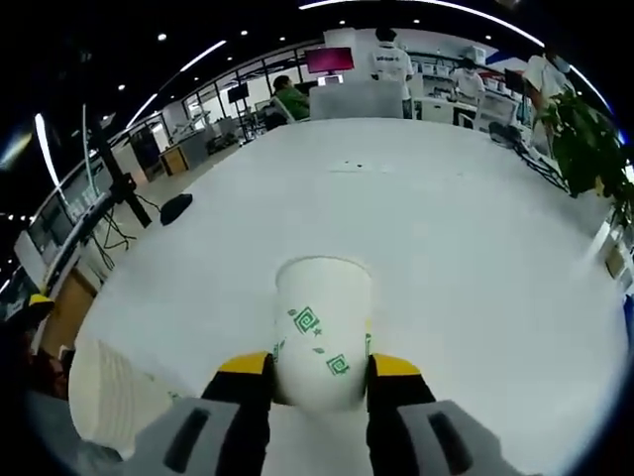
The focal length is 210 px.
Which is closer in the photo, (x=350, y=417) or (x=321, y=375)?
(x=321, y=375)

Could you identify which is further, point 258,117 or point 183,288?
point 258,117

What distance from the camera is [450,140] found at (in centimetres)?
47.7

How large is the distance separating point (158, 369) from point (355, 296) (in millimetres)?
225

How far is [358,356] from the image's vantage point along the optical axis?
10.0cm

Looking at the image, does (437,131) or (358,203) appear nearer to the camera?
(358,203)

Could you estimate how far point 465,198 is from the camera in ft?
0.853

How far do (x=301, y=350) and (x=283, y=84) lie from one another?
247.2 centimetres

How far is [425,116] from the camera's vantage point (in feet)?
5.955

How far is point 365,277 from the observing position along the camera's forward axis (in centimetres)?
12.7

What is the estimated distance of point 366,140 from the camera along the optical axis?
50.6 cm

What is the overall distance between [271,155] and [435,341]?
23.01 inches

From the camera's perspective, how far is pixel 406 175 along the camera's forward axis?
33.1 cm

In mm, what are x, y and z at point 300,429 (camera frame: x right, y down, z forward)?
(-13, 125, 112)

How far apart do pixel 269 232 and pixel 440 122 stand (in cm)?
263.4

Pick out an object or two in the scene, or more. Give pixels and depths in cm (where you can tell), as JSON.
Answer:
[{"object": "black mouse", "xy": [176, 206], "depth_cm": 39.3}, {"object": "potted plant", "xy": [584, 139]}, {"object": "table", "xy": [446, 218], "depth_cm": 23.6}]

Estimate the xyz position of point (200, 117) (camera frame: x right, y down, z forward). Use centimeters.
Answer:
(-281.5, -332.6, 355.9)

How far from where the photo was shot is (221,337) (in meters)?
0.176
